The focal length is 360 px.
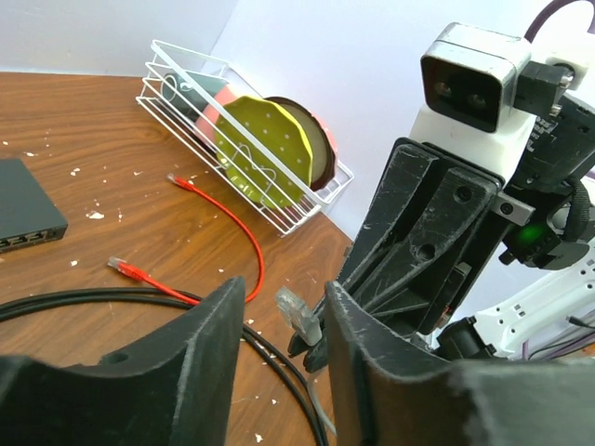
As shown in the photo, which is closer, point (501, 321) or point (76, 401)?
point (76, 401)

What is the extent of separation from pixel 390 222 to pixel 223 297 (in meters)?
0.106

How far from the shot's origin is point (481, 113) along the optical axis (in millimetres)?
172

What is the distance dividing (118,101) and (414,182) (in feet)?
2.019

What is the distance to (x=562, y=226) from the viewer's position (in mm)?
269

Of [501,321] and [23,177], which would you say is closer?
[23,177]

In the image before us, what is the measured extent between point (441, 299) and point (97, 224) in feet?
1.312

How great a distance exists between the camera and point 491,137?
0.589 feet

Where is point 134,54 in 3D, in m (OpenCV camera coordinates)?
(-0.324, -0.329, 0.687)

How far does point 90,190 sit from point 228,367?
43.7 centimetres

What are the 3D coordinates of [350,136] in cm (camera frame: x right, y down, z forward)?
(10.9, -20.5, 82.9)

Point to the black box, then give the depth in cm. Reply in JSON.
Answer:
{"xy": [26, 216], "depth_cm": 35.6}

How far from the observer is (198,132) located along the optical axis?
67.3cm

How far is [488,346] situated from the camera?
1.692 feet

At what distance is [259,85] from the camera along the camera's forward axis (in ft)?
2.839

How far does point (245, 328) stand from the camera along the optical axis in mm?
460

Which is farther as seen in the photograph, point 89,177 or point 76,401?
point 89,177

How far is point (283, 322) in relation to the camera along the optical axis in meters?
0.515
